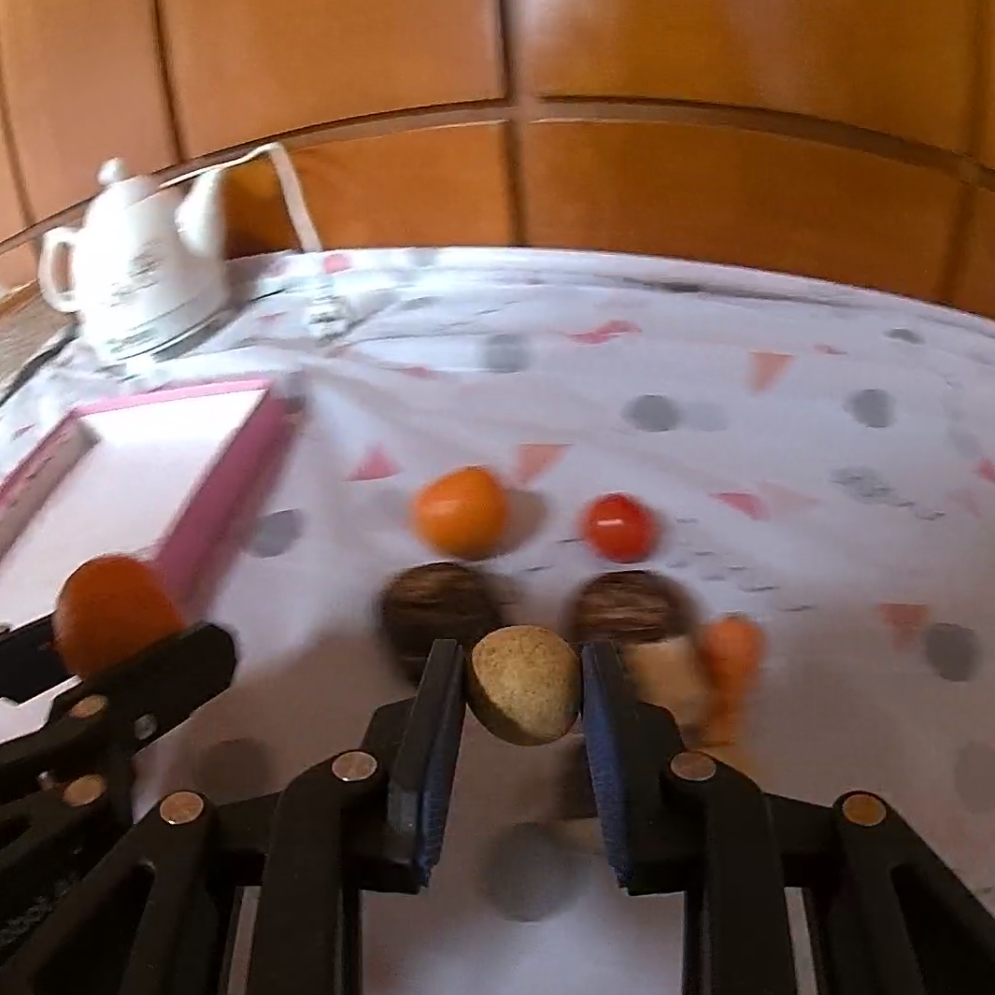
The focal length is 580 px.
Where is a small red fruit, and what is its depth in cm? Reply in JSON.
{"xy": [618, 527], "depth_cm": 22.8}
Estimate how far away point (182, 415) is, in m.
0.320
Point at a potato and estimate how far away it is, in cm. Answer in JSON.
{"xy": [525, 670], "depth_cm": 11.1}
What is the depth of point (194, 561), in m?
0.232
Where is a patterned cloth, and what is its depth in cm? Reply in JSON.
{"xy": [977, 548], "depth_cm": 22.3}
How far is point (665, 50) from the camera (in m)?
0.328
